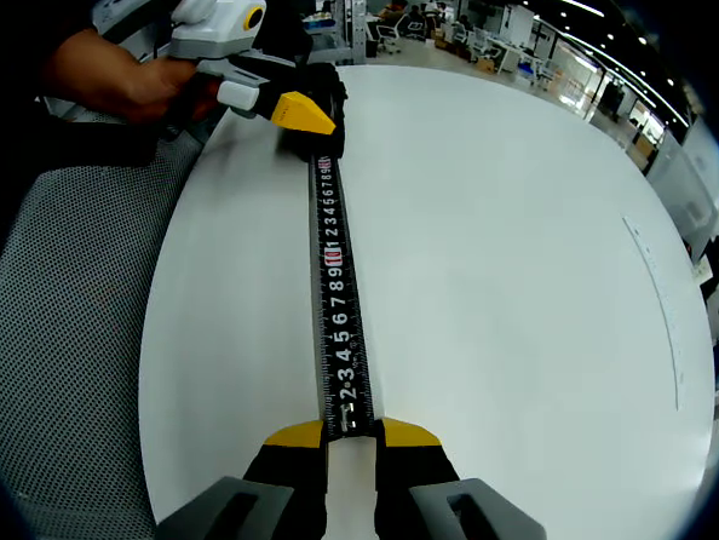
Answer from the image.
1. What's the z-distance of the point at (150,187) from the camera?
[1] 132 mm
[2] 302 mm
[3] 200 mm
[3]
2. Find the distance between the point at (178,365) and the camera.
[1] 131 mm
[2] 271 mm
[1]
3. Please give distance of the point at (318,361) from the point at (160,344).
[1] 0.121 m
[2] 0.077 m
[1]
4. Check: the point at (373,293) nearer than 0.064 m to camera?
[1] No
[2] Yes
[1]
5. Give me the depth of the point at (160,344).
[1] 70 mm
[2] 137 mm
[2]
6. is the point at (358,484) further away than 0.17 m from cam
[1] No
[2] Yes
[1]
